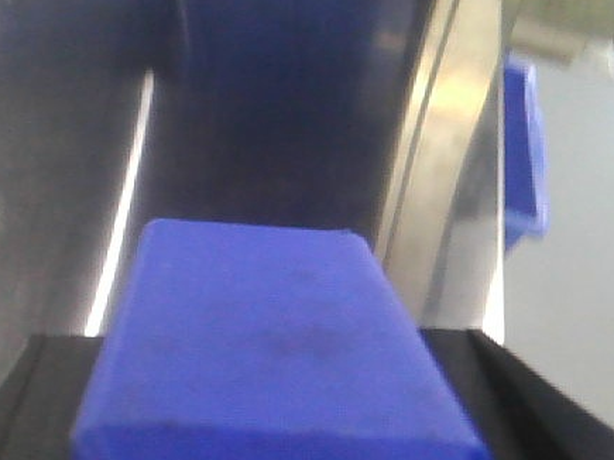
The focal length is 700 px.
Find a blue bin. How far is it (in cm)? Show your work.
Position in the image: (271, 409)
Edge pixels: (89, 385), (446, 385)
Apparent size = 446 - 89 = 357 px
Actual size ≈ 3.8 cm
Distance from the camera = focal length × actual size / apparent size = 700 × 3.8 / 357 = 7.5 cm
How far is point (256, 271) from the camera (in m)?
0.10
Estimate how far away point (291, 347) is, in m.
0.08
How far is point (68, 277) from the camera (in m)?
0.34
